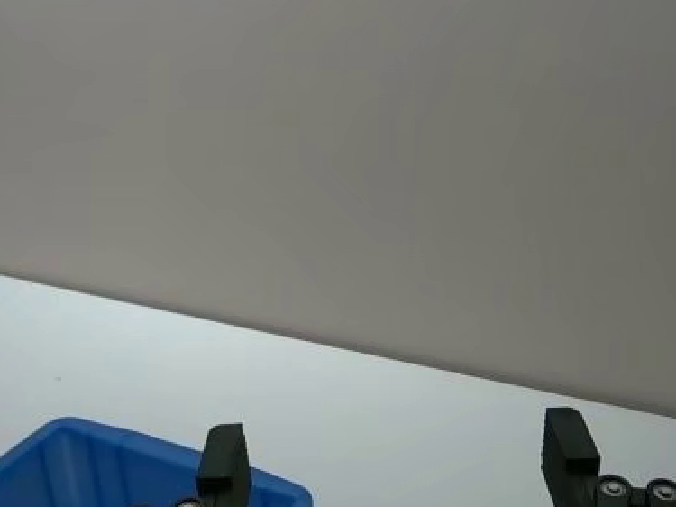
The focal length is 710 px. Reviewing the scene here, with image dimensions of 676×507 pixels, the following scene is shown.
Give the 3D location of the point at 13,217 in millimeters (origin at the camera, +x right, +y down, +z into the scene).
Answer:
(-347, -39, 778)

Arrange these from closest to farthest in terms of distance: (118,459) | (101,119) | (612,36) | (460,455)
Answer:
(118,459) < (612,36) < (460,455) < (101,119)

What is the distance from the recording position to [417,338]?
631 millimetres

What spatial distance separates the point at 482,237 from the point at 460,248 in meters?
0.021

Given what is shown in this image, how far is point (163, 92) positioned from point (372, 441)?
0.359 meters

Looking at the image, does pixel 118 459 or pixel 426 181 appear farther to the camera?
pixel 426 181

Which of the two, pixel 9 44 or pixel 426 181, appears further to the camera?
pixel 9 44

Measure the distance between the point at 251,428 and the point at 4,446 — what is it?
180 mm

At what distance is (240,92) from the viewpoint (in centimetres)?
61.7

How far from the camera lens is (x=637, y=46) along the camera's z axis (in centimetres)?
47.5

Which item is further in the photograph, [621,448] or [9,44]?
[9,44]

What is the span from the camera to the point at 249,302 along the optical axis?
694mm

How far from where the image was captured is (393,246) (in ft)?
1.994

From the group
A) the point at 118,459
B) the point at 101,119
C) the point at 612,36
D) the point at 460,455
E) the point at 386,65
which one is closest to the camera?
the point at 118,459

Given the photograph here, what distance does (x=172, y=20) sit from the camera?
62.0cm

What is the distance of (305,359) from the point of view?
2.082 feet

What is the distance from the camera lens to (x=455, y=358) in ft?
2.041

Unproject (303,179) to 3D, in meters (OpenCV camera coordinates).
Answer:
(-0.029, -0.064, 0.621)

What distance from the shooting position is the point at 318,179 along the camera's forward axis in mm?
615

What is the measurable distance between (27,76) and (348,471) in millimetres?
489

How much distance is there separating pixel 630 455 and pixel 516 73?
0.292 metres

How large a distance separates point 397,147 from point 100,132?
0.993 ft

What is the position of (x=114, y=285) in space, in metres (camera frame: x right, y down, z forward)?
(-0.233, 0.034, 0.757)
